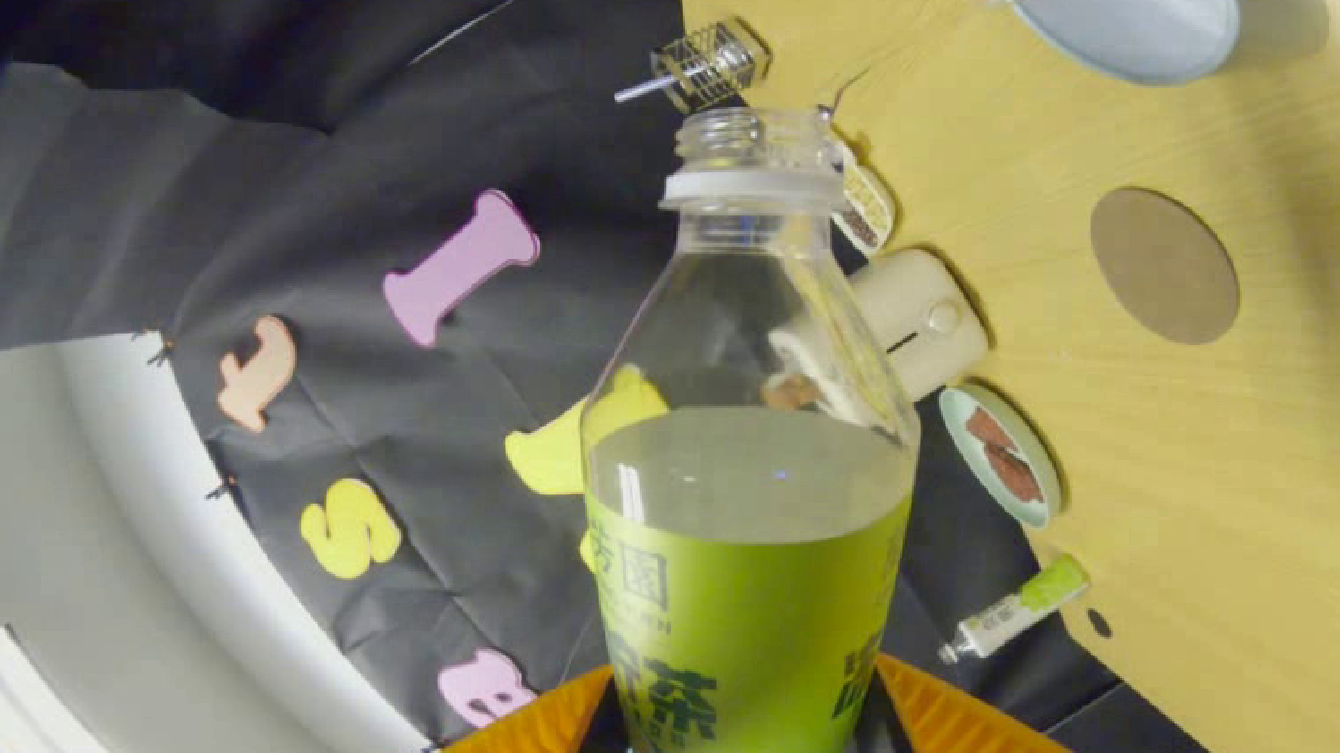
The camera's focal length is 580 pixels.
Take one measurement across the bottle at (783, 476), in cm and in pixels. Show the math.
Physical size: about 5.4 cm
Opposite edges: (588, 492), (914, 466)
Apparent size = sqrt((914 - 588)^2 + (492 - 466)^2) = 327 px
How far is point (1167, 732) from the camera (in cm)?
60.7
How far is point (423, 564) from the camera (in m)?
0.90
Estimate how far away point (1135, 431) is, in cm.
41.1
